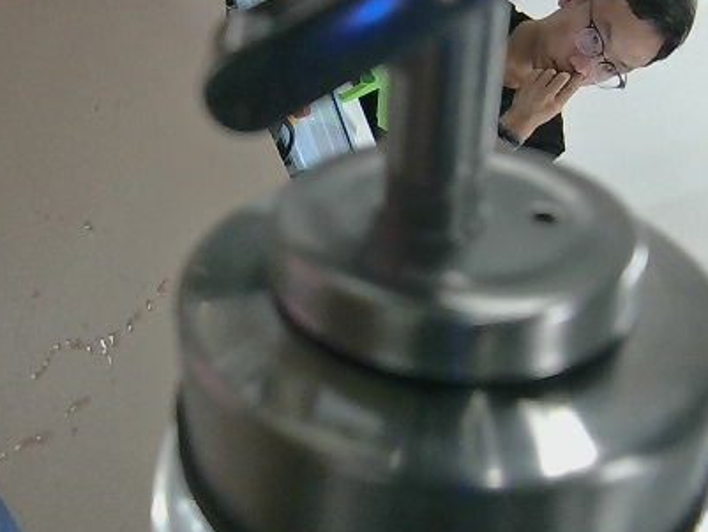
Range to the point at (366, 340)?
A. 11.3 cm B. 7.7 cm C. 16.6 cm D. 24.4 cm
C.
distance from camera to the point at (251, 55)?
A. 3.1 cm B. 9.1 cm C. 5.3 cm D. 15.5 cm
D.
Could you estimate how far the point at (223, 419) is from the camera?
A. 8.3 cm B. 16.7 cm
B.
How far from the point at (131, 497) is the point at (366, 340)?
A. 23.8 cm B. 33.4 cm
A.
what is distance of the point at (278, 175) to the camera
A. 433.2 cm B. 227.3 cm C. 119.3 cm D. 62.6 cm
D.
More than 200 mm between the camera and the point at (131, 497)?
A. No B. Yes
B.
